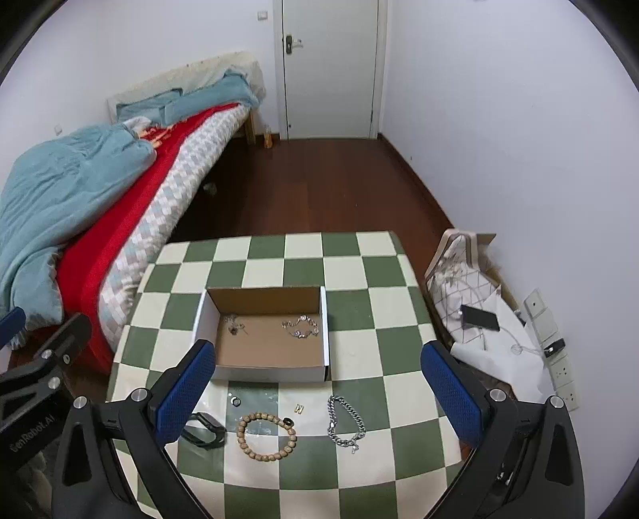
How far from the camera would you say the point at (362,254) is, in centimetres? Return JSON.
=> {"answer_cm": 47.8}
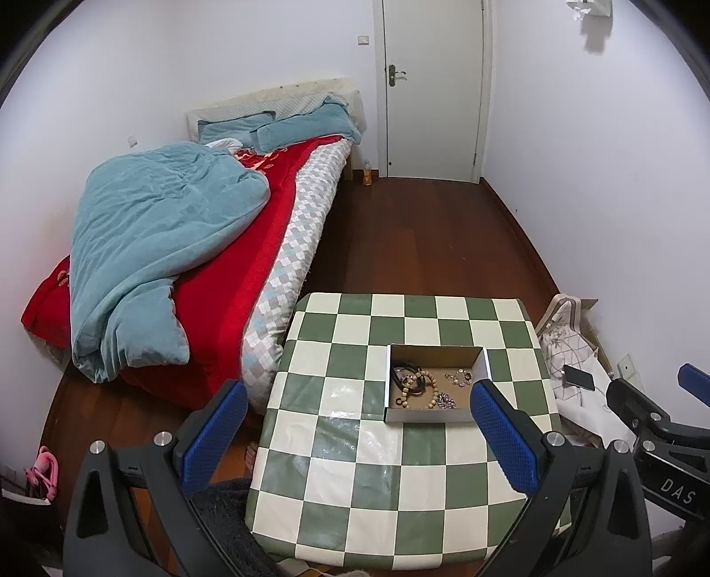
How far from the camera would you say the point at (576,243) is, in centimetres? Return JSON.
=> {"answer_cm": 94.5}
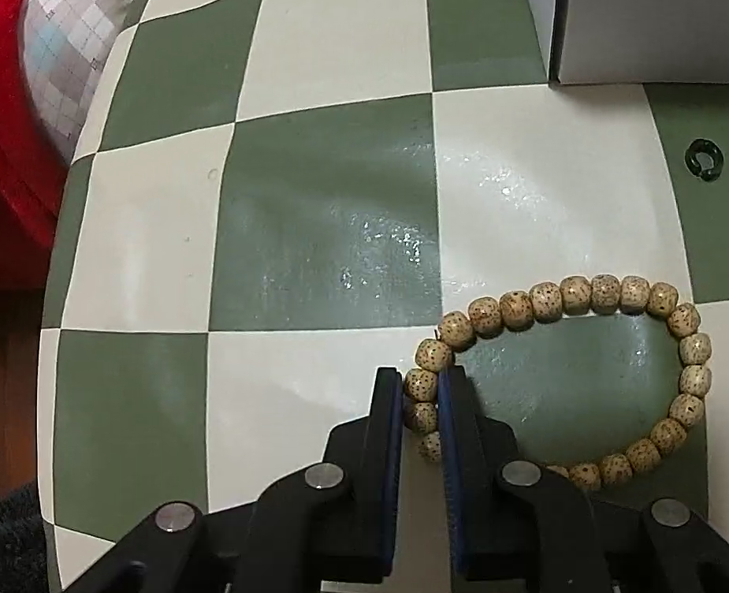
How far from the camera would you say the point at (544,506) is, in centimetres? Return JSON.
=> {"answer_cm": 6.6}
